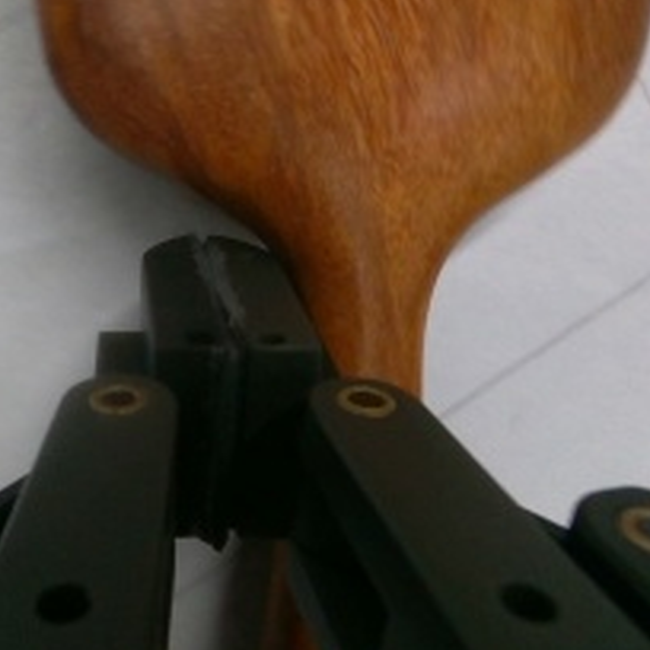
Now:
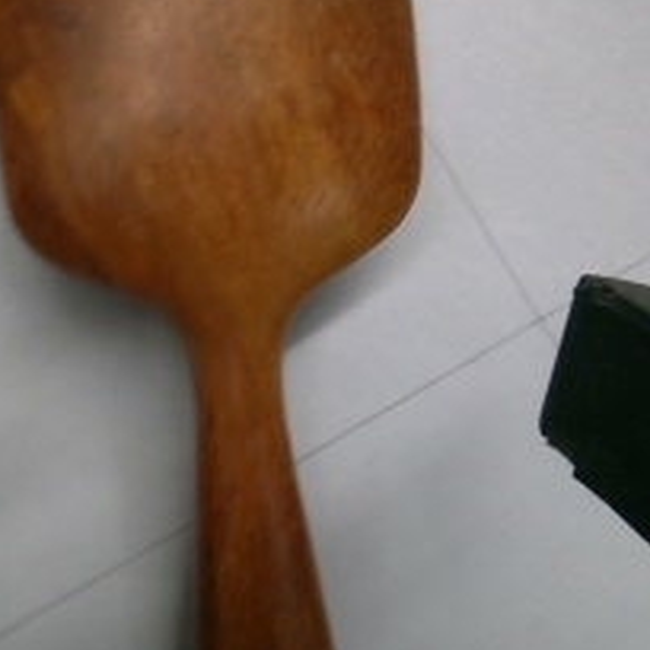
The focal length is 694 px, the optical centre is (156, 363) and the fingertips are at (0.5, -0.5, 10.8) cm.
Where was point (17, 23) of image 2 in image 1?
out of view
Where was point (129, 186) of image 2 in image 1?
[255, 20]
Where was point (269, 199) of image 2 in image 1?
[461, 66]
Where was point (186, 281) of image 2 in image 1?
[323, 185]
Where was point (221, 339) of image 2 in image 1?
[360, 277]
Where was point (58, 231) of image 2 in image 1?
[129, 87]
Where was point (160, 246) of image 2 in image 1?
[292, 125]
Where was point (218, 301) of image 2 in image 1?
[365, 219]
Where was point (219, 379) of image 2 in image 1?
[347, 334]
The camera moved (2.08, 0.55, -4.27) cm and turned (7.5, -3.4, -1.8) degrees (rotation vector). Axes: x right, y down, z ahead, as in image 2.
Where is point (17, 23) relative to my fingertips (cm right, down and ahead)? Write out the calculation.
Match in image 1: out of view, so can't triangulate
Estimated depth ≈ 12.7 cm
Right of the camera = (x − centre x) × depth ÷ focal length = (17 − 156) × 12.7 ÷ 694 = -2.5 cm
Down from the camera = (y − centre y) × depth ÷ focal length = (23 − 363) × 12.7 ÷ 694 = -6.2 cm
From the fingertips = (right, down, depth) − fingertips = (-2.5, -6.2, 12.7) − (0.5, -0.5, 10.8) = (-3.0, -5.7, 1.9) cm
Is that point where the fingertips would close? no
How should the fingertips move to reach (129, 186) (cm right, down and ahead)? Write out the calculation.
Match in image 1: (255, 20)
Lens distortion: small
Corrected for the turn = (255, 20) rotated by (-7.5, 3.4, 1.8) degrees = (300, 128)
Shift in x = 300 − 129 = 171 px
Pixels from centre = 300 − 156 = 144 px
Depth = (focal length × move right − pixels from centre × move ahead) ÷ shift = (694 × 2.08 − 144 × (-4.27)) ÷ 171 = (1443.52 − (-614.88)) ÷ 171 = 2058.4 ÷ 171 = 12.0 cm
Right of the camera = (x − centre x) × depth ÷ focal length = (129 − 156) × 12.0 ÷ 694 = -0.5 cm
Down from the camera = (y − centre y) × depth ÷ focal length = (186 − 363) × 12.0 ÷ 694 = -3.1 cm
From the fingertips = (right, down, depth) − fingertips = (-0.5, -3.1, 12.0) − (0.5, -0.5, 10.8) = (-1.0, -2.6, 1.2) cm
Is that point where the fingertips would close? no
